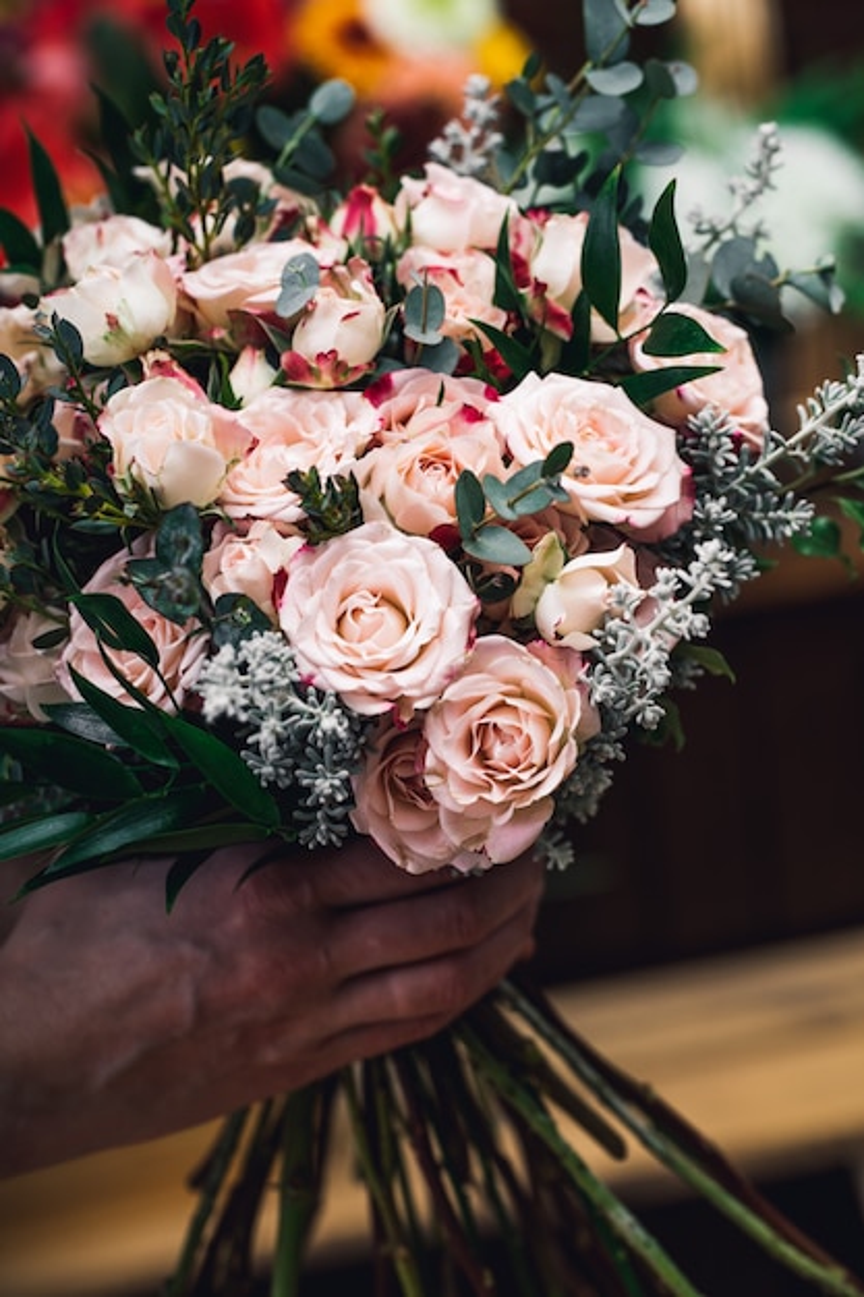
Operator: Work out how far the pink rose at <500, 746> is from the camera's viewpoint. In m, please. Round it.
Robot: Roughly 0.67 m from the viewpoint.
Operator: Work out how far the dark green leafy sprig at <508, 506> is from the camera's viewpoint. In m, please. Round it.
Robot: Roughly 0.67 m from the viewpoint.
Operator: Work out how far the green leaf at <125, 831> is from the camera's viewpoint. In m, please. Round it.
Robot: Roughly 0.70 m from the viewpoint.
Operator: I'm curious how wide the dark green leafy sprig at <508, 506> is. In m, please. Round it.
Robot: Something like 0.03 m.
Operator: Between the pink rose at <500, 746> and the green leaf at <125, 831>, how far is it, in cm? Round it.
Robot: Somewhere around 12 cm.
